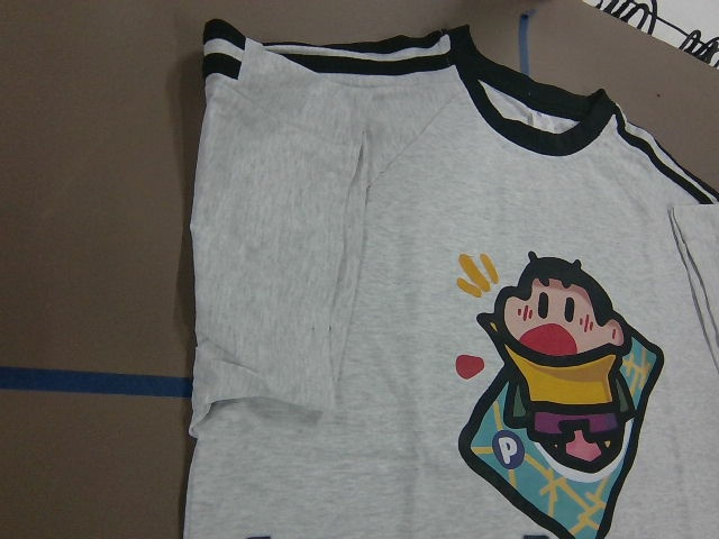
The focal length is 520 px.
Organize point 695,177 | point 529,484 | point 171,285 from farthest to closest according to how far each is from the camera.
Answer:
point 695,177, point 529,484, point 171,285

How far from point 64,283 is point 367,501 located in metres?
0.20

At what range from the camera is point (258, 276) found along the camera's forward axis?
0.30m

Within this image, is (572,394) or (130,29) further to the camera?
(572,394)

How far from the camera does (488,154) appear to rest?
41.4 centimetres

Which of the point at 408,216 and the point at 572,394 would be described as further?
the point at 572,394

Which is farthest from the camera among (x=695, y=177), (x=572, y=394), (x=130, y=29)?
(x=695, y=177)

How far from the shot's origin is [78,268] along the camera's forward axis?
265mm

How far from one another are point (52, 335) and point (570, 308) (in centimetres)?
35.2

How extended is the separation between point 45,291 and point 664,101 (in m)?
0.59

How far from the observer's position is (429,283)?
0.36m

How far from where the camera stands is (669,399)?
435 mm

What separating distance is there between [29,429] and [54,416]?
1.1 centimetres

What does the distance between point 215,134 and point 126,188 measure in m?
0.06

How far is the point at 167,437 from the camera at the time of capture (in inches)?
10.37

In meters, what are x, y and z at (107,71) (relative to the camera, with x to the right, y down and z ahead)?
(-0.144, -0.115, 0.298)

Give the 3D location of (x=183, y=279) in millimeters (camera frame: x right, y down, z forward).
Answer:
(-97, 4, 288)

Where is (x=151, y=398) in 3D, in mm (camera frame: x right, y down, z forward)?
(-106, 64, 265)

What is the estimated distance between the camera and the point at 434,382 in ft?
1.11

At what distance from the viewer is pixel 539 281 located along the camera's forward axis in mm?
403

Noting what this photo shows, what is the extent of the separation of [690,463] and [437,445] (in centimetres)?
24.8

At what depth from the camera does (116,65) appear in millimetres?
301

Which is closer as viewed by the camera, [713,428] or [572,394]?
[572,394]
